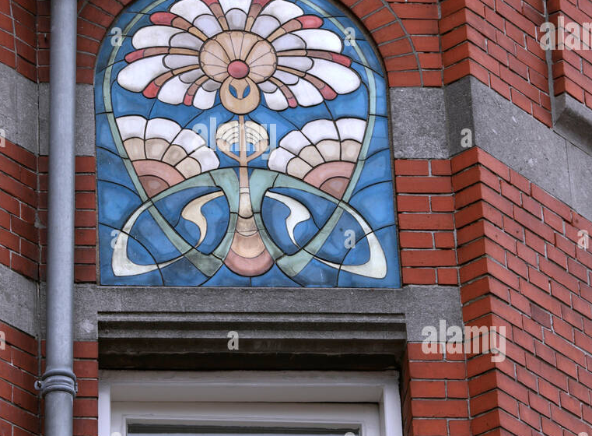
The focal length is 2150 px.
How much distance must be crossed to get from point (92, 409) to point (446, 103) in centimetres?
229

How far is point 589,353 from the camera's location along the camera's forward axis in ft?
32.8

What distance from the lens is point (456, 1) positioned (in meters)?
10.4

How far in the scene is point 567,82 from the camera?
10586 millimetres

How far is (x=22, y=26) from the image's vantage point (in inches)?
398

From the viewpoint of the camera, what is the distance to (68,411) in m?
9.06

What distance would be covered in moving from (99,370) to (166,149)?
108 centimetres

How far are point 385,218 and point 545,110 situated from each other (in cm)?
110

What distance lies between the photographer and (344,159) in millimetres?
10070

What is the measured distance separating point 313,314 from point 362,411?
0.55 meters

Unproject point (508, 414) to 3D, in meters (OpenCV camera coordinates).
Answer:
(0.92, 0.85, 9.38)

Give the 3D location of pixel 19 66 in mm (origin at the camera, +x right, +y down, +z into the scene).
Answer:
(-1288, -706, 10002)

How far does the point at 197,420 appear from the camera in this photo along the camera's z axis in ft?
32.1

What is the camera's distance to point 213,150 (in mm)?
9997

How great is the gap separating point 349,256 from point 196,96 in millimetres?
1070

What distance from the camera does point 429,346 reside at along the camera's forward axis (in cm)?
964

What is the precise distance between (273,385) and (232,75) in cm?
150

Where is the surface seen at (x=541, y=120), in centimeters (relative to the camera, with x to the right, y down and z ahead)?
(119, -47, 1045)
